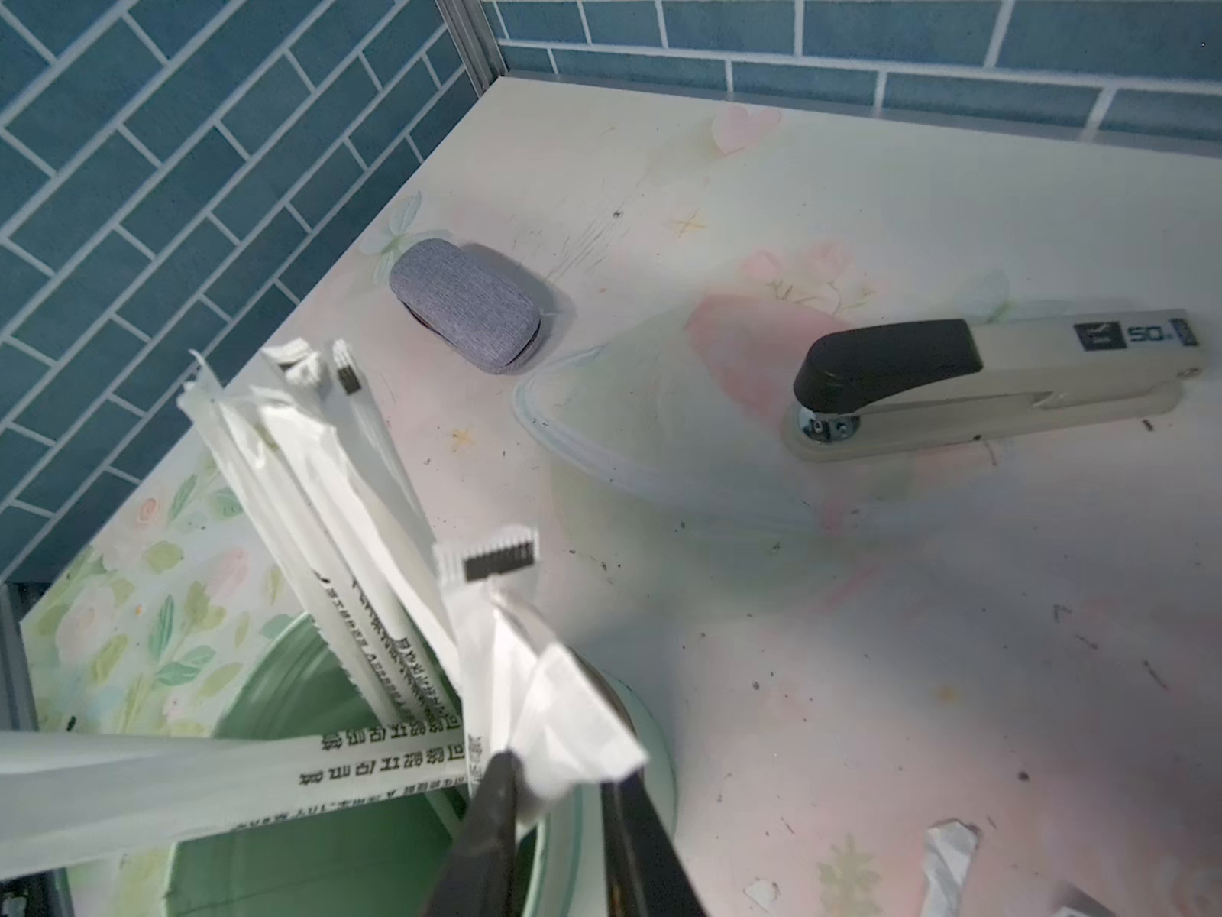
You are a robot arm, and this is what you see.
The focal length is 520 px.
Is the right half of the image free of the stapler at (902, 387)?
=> no
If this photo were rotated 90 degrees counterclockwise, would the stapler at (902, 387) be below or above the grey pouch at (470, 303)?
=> above
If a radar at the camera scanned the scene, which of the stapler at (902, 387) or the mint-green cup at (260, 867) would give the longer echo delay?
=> the stapler
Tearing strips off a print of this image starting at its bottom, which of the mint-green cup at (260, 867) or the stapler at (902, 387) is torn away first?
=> the mint-green cup
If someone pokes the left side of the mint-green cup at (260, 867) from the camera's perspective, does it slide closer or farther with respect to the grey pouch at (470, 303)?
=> closer
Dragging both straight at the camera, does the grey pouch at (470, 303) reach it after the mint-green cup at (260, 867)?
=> yes
